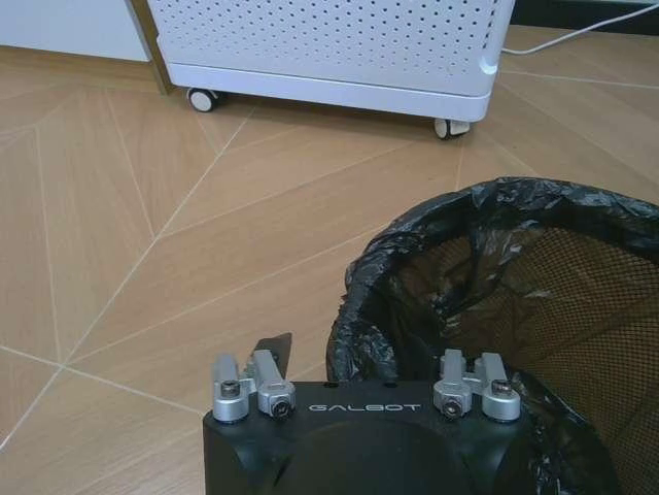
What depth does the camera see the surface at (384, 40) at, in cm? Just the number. 57.4
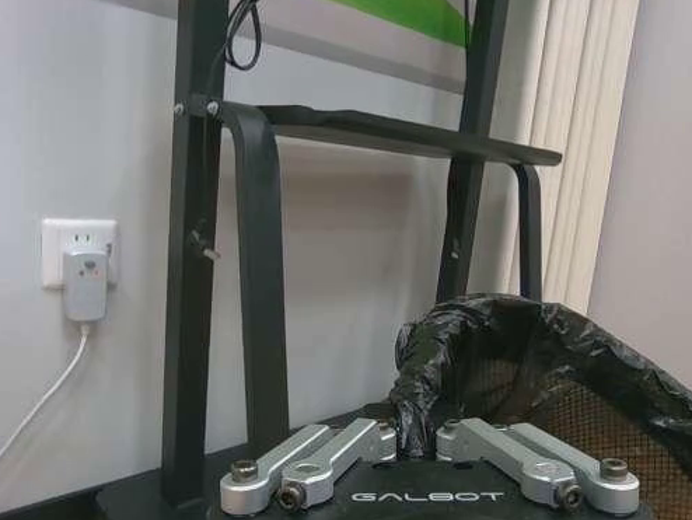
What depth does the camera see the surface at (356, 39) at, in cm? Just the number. 90.3
